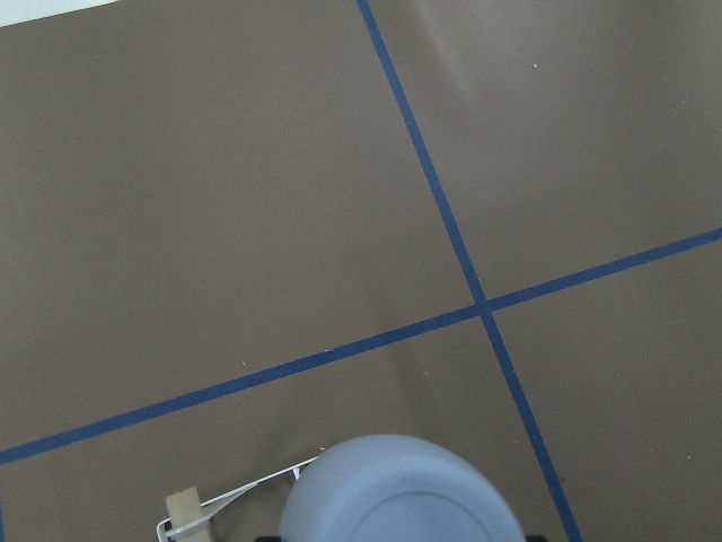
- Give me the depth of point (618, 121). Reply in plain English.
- Looks like 49.7cm.
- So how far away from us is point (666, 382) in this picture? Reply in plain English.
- It's roughly 42.8cm from the lens.
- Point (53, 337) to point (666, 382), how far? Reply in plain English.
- Close to 49.9cm.
